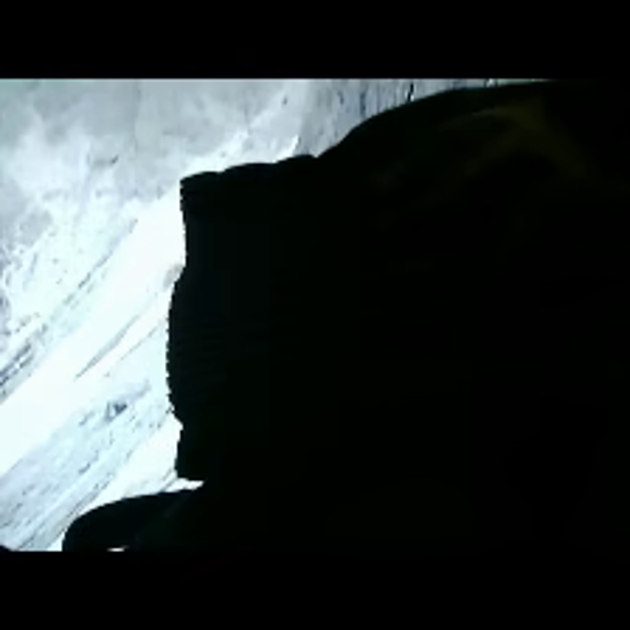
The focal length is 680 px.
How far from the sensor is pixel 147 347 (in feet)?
0.991

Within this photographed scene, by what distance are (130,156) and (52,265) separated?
6.3 centimetres

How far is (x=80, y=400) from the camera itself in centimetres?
29.9

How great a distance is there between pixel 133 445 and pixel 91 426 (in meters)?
0.021

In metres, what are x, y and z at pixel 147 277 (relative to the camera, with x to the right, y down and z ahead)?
(-0.066, -0.023, 0.307)

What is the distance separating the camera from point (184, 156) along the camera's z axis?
1.040ft

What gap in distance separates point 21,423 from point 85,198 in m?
0.106

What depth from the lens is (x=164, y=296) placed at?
0.305 meters

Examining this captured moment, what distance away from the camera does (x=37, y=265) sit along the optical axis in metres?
0.309

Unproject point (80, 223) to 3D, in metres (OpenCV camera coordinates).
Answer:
(-0.099, -0.048, 0.312)

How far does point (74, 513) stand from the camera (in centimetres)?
29.3

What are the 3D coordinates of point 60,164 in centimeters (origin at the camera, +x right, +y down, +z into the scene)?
(-11.0, -7.6, 31.7)

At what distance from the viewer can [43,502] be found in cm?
29.3

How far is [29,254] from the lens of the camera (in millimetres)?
310

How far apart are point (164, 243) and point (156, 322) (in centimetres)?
3.7

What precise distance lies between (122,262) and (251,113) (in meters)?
0.093

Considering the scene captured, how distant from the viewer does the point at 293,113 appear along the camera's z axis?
12.59 inches

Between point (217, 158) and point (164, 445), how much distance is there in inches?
5.28
